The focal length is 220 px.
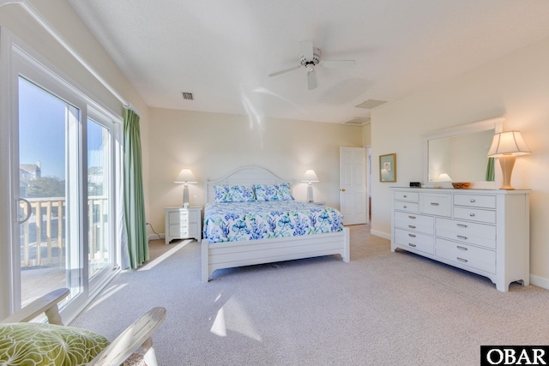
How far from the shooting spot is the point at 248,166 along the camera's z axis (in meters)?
4.85

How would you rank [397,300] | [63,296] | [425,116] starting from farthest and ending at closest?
[425,116] → [397,300] → [63,296]

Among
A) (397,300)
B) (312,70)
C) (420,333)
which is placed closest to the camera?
(420,333)

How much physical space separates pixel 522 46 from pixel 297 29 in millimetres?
2511

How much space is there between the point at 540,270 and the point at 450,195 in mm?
1081

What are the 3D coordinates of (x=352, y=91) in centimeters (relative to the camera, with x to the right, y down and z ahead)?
(127, -150, 363)

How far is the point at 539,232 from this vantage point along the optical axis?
2.38 metres

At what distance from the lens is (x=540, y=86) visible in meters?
2.34

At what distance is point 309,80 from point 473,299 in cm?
278

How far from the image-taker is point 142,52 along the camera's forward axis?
8.29 feet

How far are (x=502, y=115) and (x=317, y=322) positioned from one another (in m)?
3.19

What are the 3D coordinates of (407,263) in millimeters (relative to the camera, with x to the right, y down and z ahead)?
(1789, 1088, 2992)

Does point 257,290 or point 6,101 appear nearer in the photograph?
point 6,101

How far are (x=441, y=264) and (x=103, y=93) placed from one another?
4.61 meters

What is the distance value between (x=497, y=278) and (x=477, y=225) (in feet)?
1.75

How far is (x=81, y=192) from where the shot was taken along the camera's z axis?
6.75ft

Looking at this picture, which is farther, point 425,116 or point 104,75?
point 425,116

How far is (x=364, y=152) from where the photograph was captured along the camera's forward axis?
5.80 meters

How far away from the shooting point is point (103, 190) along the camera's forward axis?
8.94 feet

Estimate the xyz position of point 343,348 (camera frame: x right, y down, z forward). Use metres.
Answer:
(0.46, 1.11, 1.48)

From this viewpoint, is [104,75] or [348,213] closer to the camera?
[104,75]

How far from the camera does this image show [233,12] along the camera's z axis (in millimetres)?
1932

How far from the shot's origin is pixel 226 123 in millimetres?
4801
